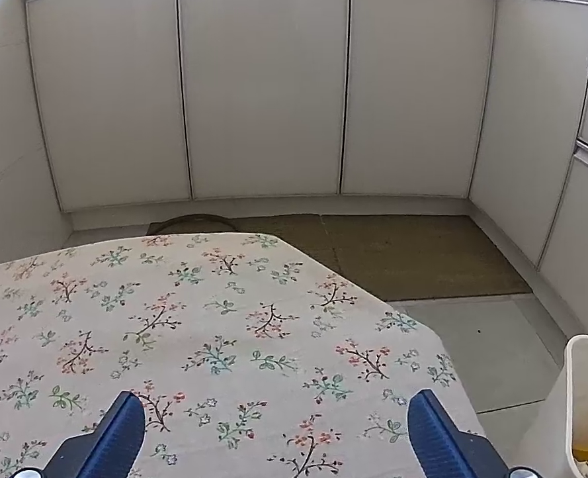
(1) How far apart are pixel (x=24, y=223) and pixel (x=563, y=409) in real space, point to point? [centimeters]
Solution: 108.5 centimeters.
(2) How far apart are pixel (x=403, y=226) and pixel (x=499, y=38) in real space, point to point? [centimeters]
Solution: 61.5 centimeters.
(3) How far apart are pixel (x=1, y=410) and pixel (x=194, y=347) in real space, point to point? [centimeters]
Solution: 21.0 centimeters.
